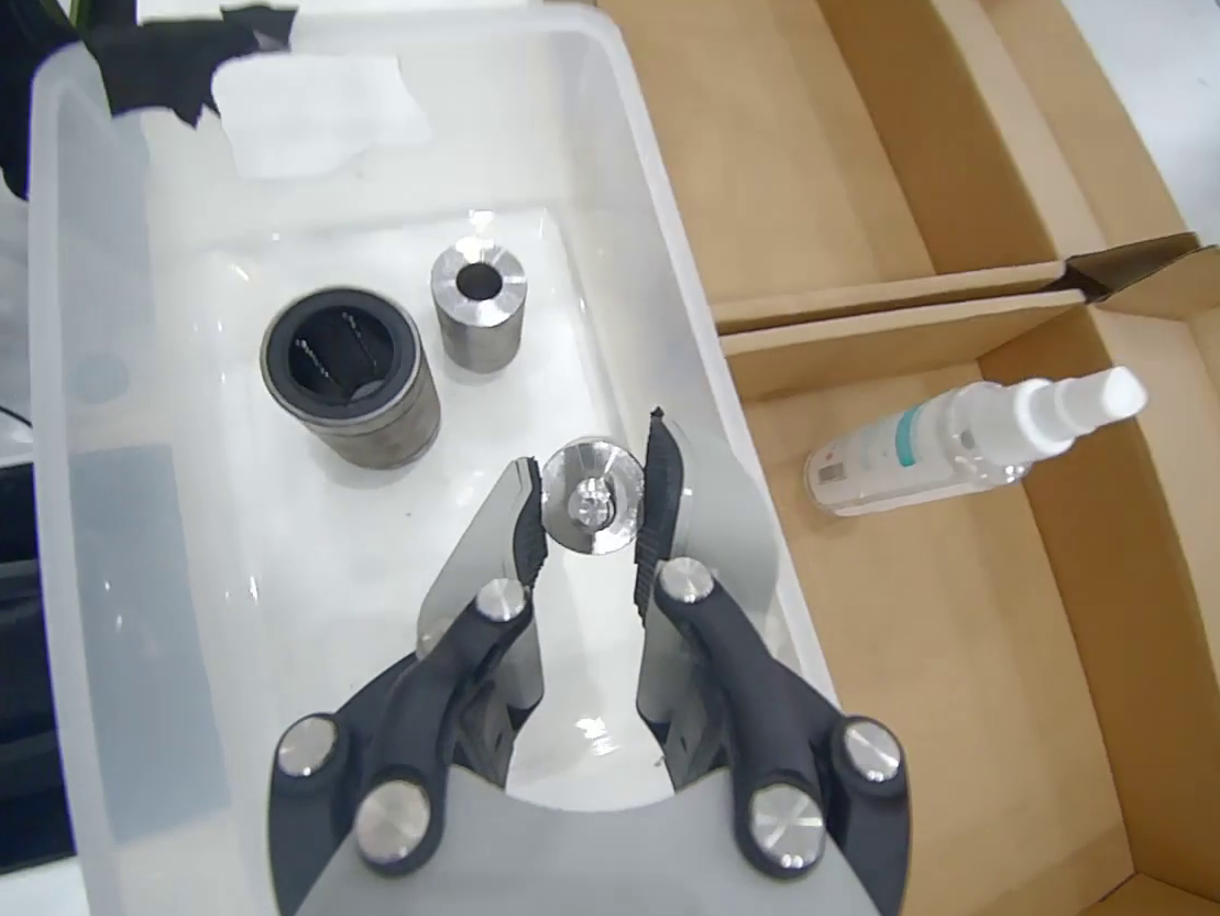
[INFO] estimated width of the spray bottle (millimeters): 38
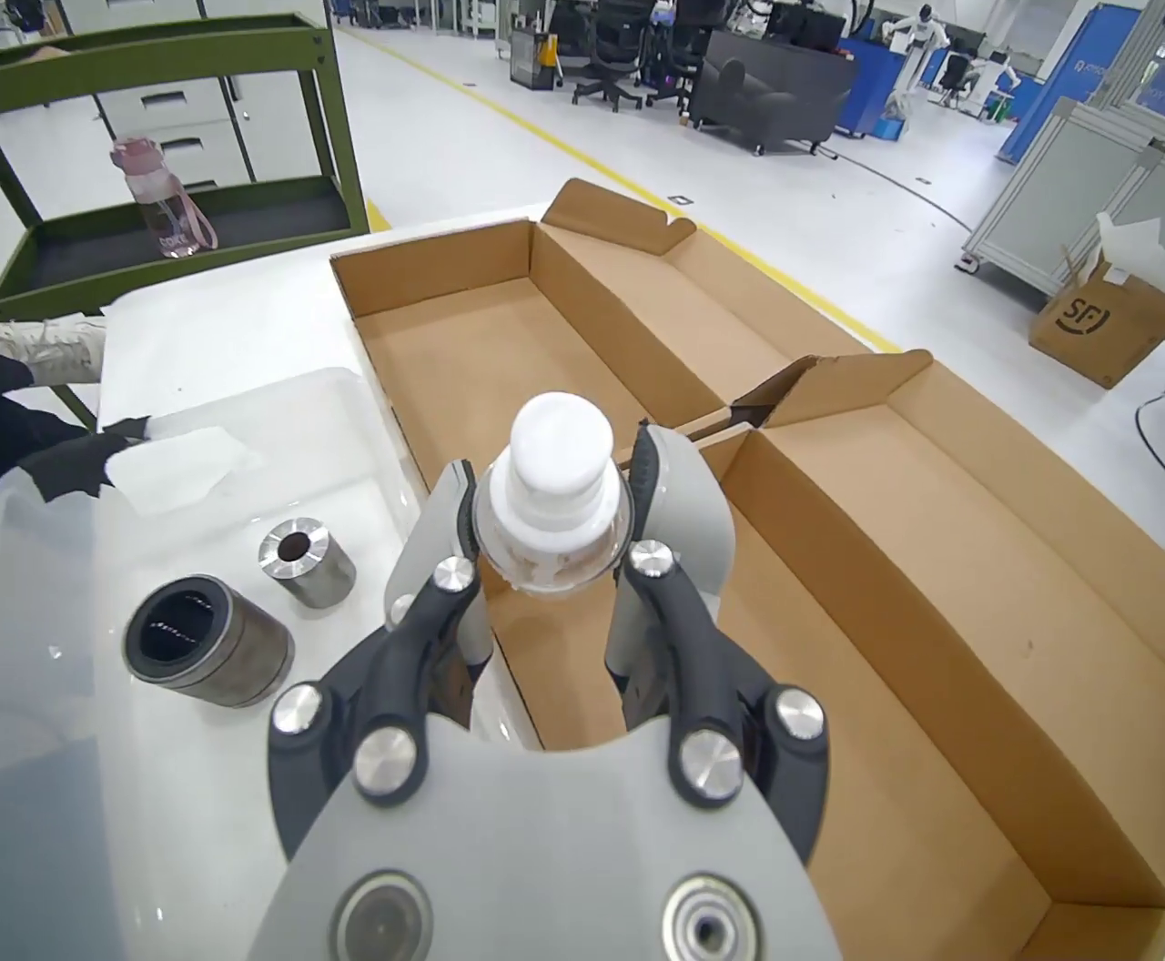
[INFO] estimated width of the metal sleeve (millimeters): 55
